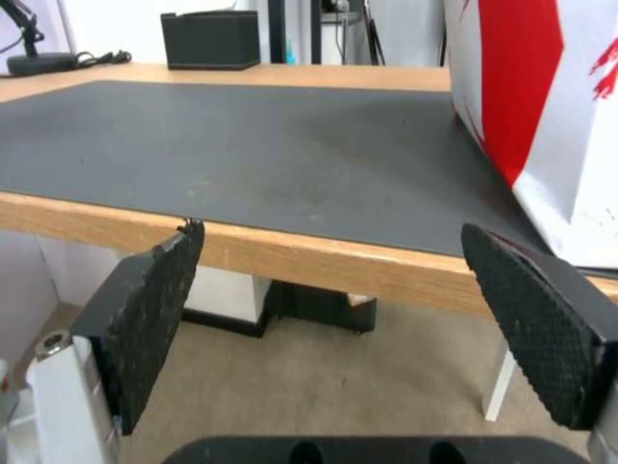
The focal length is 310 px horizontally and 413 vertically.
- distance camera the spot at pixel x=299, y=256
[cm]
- That's 25 centimetres.
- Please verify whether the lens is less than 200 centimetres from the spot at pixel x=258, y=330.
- yes
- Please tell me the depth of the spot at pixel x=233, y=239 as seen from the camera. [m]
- I'd estimate 0.25 metres.
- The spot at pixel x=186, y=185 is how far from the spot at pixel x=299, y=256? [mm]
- 132 millimetres
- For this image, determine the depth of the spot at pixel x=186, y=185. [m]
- The spot at pixel x=186, y=185 sits about 0.30 metres away.
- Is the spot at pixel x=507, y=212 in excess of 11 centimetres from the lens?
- yes
